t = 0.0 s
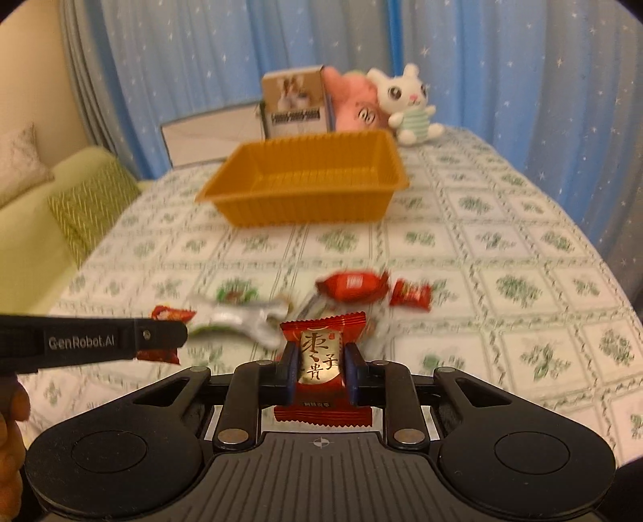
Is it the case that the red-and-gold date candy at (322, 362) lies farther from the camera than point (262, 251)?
no

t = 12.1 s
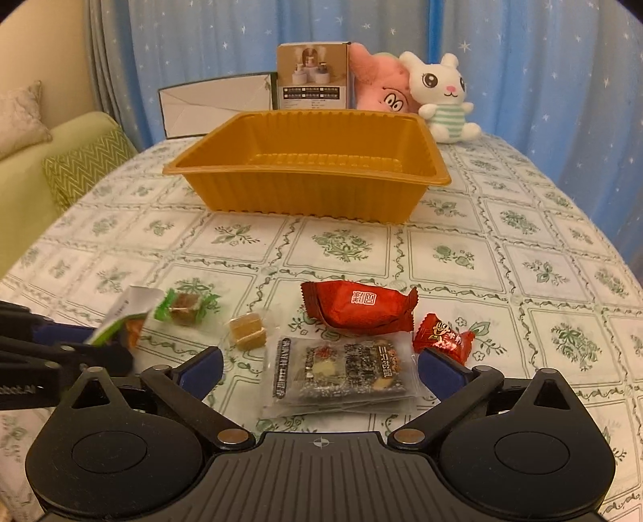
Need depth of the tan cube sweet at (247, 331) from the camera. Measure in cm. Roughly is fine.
18

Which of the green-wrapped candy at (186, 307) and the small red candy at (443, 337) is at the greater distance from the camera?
green-wrapped candy

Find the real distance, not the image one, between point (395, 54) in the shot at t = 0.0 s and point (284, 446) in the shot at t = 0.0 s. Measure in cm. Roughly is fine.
88

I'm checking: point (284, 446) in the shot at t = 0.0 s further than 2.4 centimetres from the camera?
yes

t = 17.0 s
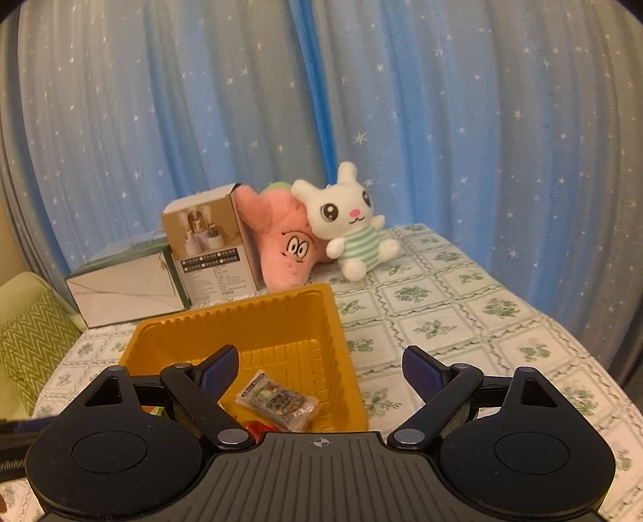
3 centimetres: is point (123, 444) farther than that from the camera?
yes

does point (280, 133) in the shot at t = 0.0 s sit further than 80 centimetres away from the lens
no

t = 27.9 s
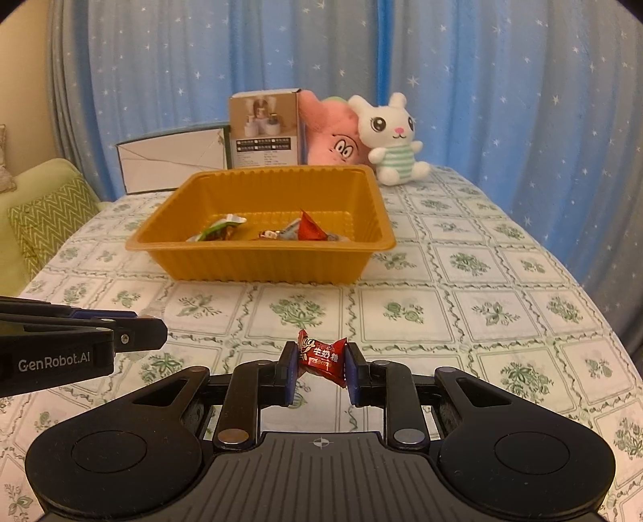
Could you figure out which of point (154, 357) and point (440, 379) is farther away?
point (154, 357)

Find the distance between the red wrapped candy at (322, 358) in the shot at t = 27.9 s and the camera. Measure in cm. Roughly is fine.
13

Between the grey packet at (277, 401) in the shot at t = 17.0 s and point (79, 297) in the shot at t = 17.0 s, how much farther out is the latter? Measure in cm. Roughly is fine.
20

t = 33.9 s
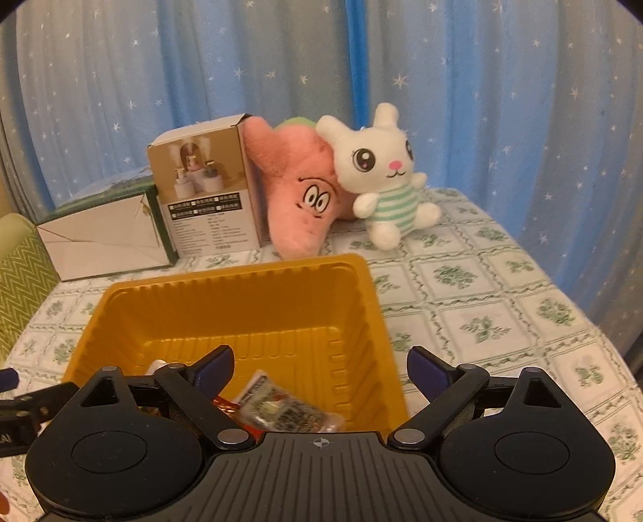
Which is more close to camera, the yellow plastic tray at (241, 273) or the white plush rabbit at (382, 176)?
yellow plastic tray

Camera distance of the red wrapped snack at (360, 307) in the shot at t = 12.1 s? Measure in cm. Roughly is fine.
16

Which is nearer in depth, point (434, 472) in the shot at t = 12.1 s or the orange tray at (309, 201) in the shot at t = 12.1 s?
point (434, 472) in the shot at t = 12.1 s

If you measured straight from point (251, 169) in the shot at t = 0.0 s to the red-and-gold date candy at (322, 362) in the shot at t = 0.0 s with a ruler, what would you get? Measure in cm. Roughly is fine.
47

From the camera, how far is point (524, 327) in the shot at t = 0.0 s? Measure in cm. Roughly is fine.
23

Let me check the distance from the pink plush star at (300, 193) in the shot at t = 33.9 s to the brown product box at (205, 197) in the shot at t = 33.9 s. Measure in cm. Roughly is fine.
13

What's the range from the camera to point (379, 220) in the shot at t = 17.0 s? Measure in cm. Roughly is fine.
51

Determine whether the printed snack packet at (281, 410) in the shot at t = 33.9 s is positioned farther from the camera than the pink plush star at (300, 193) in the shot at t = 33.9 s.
no

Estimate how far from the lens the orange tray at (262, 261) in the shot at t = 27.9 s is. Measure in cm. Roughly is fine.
29

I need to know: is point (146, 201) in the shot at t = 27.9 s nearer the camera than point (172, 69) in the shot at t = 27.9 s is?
yes

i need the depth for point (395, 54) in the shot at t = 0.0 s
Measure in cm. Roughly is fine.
62

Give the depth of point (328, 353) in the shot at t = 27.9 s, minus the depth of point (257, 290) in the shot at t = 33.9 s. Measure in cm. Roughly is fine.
-14

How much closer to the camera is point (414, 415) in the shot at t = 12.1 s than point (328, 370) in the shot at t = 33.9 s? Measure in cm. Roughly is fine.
11

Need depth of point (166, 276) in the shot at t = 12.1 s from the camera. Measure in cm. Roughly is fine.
24

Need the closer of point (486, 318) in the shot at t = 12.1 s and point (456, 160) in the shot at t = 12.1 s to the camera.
point (486, 318) in the shot at t = 12.1 s

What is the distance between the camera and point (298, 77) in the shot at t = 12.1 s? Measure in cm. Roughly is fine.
48

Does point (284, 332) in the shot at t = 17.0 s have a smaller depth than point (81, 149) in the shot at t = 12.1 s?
yes

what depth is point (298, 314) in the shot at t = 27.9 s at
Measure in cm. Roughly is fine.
28

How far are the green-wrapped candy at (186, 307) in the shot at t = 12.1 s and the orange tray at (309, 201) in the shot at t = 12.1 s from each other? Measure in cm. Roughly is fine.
15

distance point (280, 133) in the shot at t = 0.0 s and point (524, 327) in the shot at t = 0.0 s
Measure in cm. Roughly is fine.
62

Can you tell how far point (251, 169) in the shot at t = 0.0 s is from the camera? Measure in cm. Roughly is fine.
51

